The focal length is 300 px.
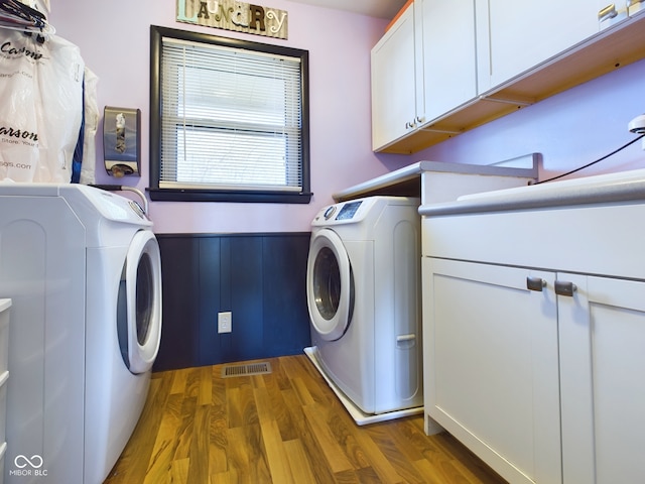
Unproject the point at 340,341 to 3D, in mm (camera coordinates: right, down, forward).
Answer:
(85, 478, 1454)

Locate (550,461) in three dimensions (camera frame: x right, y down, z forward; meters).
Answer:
(0.54, 0.52, 0.71)

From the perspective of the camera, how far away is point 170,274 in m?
1.81

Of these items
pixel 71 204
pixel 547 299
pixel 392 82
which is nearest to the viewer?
pixel 547 299

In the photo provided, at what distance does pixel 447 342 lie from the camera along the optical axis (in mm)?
1037

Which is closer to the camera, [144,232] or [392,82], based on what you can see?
[144,232]

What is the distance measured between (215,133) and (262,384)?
1.53 m

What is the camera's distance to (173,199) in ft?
5.96

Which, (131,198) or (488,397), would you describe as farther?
(131,198)

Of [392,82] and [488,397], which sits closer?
[488,397]

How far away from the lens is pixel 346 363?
55.4 inches

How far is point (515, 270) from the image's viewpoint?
79 cm

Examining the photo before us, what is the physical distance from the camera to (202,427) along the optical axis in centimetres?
124

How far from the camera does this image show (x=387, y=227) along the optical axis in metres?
1.29

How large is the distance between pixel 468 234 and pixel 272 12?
6.54ft

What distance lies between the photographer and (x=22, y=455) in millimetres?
841

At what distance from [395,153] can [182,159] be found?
148 cm

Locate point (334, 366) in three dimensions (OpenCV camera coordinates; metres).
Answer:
(0.06, 0.64, 1.55)

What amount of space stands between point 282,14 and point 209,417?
7.89ft

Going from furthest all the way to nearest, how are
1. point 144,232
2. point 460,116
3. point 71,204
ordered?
1. point 460,116
2. point 144,232
3. point 71,204

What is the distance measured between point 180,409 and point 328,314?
0.82m

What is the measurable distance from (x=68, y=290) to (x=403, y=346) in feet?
3.99

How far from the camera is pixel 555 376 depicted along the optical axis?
2.30 ft
